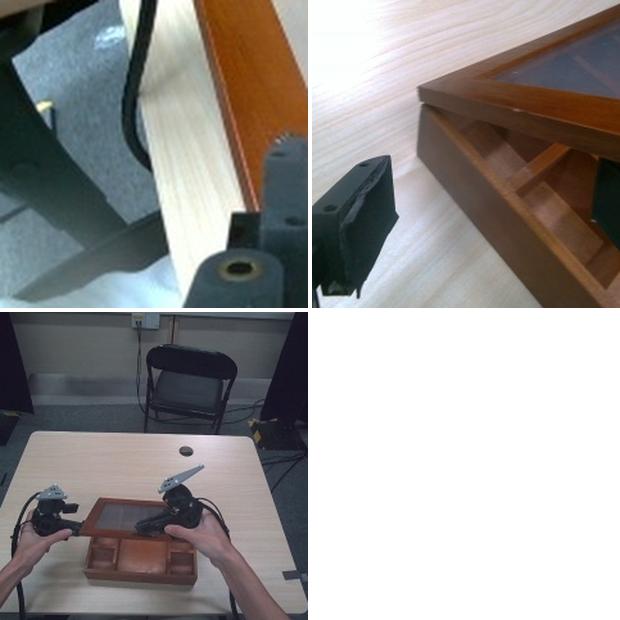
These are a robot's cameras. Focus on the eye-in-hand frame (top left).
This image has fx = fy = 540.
- Pixel 20,20 — depth?
A: 25 cm
B: 40 cm
- B
- From the camera, how far is pixel 155,83?
A: 65 cm
B: 28 cm
C: 19 cm
D: 43 cm
- D
- Which is nearest the camera out of pixel 43,142 and pixel 105,177?
A: pixel 105,177
B: pixel 43,142
- B
- what depth is pixel 244,38 at
A: 18 cm
B: 10 cm
- A
- Give me the range from the camera to pixel 58,130.
A: 98 cm
B: 300 cm
C: 172 cm
- C
- Can you tell if pixel 20,247 is more than 90 cm away from the camera?
A: No
B: Yes
- B
- what is distance between pixel 43,142 and pixel 20,20
A: 31 cm
B: 14 cm
C: 10 cm
D: 21 cm
- B
